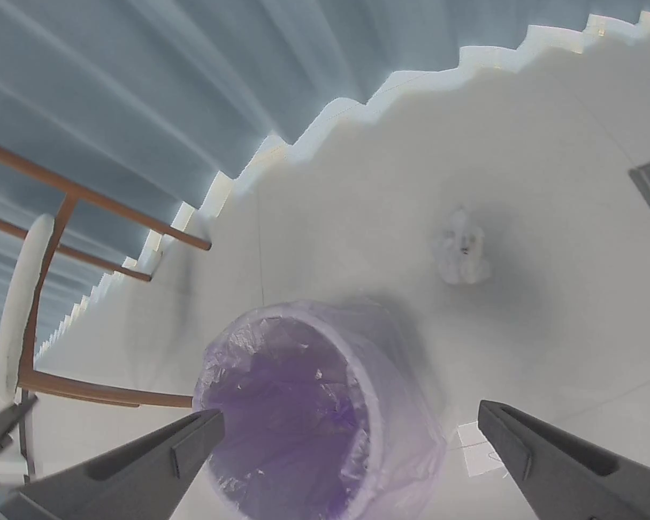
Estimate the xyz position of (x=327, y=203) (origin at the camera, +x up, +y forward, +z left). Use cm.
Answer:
(12.8, 61.9, -0.5)

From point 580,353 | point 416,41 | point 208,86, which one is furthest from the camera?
point 208,86

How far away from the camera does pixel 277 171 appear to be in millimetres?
752

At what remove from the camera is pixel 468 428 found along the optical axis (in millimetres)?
328

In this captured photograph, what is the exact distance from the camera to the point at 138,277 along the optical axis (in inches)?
34.50

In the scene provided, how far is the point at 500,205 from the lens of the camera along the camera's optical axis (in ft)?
1.375

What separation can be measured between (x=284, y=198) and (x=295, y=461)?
579mm

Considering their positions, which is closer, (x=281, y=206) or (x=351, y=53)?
(x=351, y=53)

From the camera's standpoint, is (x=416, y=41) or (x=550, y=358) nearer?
(x=550, y=358)

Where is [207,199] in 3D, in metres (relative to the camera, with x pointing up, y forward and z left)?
(0.201, 0.875, 0.386)

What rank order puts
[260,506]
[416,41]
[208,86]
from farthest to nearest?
[208,86] → [416,41] → [260,506]

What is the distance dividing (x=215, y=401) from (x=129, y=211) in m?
0.534

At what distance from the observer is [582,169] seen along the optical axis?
1.170 ft

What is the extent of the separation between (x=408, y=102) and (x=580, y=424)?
28.99 inches

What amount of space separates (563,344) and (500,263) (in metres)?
0.159

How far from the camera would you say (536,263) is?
35.8 centimetres

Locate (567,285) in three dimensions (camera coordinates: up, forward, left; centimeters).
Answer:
(-3.4, 32.1, -36.5)

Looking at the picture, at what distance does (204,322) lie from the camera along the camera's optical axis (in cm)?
69.4

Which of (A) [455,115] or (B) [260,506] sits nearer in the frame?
(B) [260,506]

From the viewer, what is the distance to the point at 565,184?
0.368 metres

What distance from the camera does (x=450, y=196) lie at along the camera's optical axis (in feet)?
1.553

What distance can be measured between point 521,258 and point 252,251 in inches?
22.94

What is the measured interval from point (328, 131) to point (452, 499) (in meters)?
0.835
